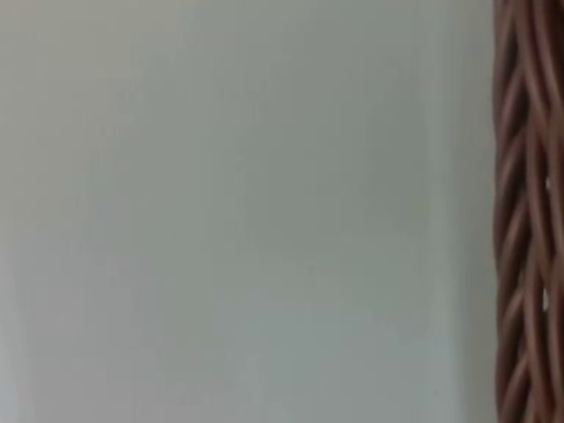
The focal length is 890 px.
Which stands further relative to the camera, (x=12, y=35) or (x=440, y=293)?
(x=440, y=293)

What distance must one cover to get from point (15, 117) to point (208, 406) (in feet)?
0.30

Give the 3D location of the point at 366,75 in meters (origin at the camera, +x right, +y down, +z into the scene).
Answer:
(0.024, -0.038, 0.255)

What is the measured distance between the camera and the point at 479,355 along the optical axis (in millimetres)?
273

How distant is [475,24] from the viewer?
0.27m

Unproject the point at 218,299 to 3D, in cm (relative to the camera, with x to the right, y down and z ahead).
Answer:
(-1.7, 2.4, 24.6)

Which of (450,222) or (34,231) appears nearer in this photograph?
(34,231)

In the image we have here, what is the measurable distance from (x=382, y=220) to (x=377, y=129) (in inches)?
1.04

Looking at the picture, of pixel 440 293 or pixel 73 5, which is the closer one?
pixel 73 5

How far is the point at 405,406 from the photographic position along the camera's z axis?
0.27m

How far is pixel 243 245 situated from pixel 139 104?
4.6 cm

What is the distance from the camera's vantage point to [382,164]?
10.17 inches

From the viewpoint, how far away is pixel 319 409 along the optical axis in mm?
257

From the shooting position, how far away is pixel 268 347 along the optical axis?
25.1 cm

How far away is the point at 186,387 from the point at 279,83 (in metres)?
0.09

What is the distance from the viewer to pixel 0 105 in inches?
8.89

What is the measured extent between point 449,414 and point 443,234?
57mm

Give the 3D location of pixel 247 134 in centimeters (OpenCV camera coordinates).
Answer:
(-0.9, -2.1, 24.6)

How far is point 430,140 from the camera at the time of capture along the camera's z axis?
0.26 meters

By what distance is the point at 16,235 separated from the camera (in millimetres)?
229
